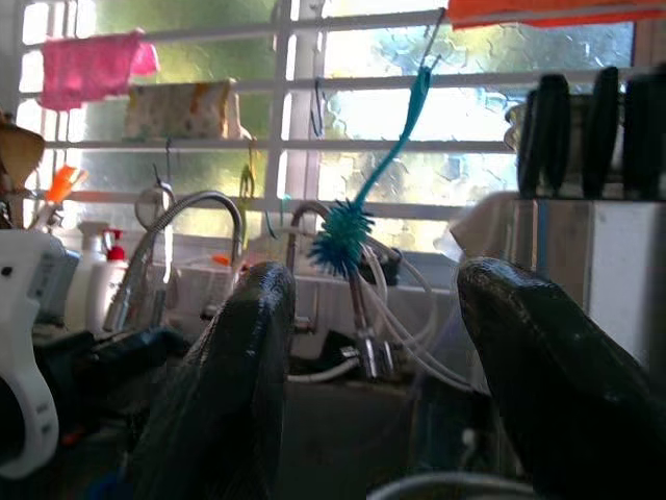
**Is the camera closer to pixel 13,134 than to pixel 603,303? Answer yes or no.**
No

**Please determine how far apart pixel 603,303 and pixel 14,269 are.**
About 35.4 cm

**Find the depth of pixel 264,153.**
About 72.1 cm

**the depth at pixel 14,269?**
About 17.9 cm

**How far away from the viewer does pixel 541,90 sit?**
About 35.4 cm

**Tell me the distance from the viewpoint to pixel 239,373.**
About 6.0 cm

**Camera distance of pixel 357,208?**
About 48.8 cm

